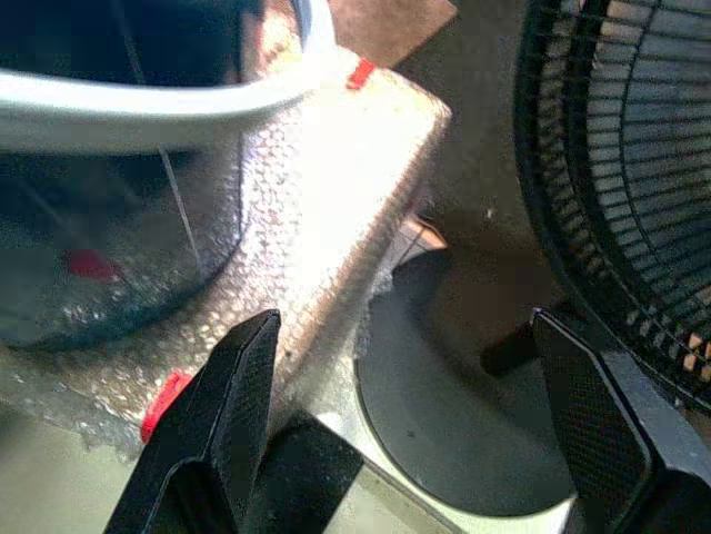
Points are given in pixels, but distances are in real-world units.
d(point (639, 23), point (78, 344)): 0.353 m
d(point (462, 184), point (600, 436)): 0.609 m
d(point (630, 476), point (567, 60)): 0.254 m
point (78, 344) z-depth: 0.258 m
distance camera to point (639, 23): 0.235 m
point (630, 476) distance from viewpoint: 0.070 m
farther from camera (point (567, 60) vs point (600, 436)): point (567, 60)
